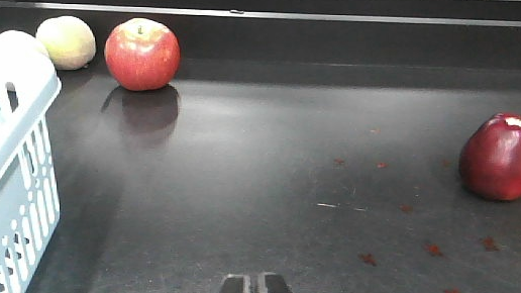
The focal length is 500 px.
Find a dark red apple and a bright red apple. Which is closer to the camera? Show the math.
Dark red apple: pixel (504, 155), depth ≈ 48.7 cm
Bright red apple: pixel (142, 49), depth ≈ 65.3 cm
Depths: 48.7 < 65.3
Closer to the camera: dark red apple
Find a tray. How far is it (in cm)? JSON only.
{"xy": [282, 157], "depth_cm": 58.4}
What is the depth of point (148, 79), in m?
0.67
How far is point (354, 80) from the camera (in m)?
0.76
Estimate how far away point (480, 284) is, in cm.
43.1
